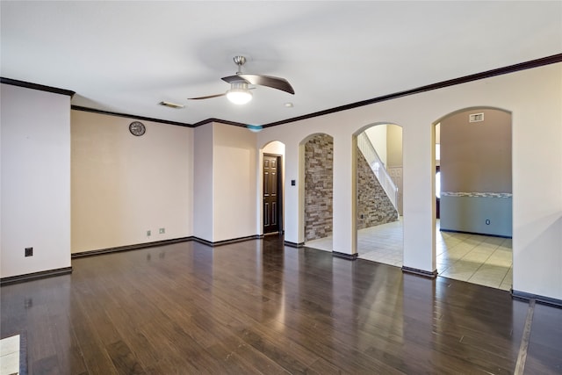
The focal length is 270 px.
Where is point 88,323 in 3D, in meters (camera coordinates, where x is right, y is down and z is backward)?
(-1.87, 1.32, -2.63)

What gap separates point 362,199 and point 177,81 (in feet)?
19.8

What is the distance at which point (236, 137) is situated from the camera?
20.8 feet

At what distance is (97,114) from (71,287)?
3242 mm

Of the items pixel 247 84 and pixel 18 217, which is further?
pixel 18 217

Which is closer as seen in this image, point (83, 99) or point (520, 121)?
point (520, 121)

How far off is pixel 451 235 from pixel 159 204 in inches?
284

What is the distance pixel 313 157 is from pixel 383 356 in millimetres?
4826

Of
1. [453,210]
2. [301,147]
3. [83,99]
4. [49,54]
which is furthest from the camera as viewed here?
[453,210]

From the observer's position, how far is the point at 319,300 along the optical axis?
3.13 meters

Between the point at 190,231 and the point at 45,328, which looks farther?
the point at 190,231

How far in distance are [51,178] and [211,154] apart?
2767 mm

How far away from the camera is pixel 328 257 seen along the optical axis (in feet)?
16.3

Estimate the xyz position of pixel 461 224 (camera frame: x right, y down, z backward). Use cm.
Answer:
(486, 99, -729)

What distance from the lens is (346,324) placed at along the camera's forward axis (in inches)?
102

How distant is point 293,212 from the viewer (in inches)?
233

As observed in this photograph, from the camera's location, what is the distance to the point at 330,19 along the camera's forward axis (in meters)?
2.31

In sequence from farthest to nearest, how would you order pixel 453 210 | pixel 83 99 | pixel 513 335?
pixel 453 210
pixel 83 99
pixel 513 335

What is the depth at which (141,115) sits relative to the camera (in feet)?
18.4

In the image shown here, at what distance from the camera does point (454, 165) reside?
24.4 ft

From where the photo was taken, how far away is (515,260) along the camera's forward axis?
3.26 metres

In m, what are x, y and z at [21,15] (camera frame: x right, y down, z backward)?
(-2.16, -1.43, -2.25)

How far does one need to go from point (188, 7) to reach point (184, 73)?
1.36 meters
